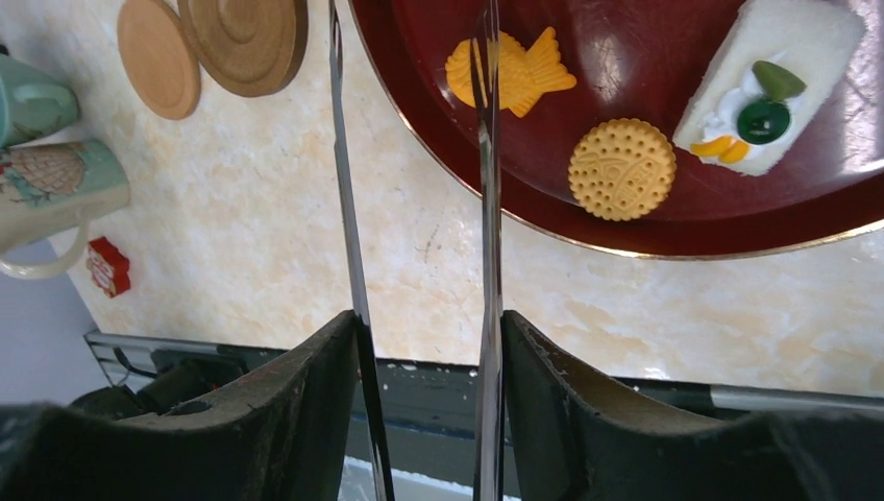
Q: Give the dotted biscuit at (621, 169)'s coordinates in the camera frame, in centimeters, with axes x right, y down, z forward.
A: (8.4, -3.9, 21.1)
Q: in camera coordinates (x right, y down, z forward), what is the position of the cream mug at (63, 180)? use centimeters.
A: (-34.7, -6.7, 40.7)
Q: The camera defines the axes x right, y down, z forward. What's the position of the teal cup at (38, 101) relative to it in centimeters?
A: (-35.7, -13.4, 39.4)
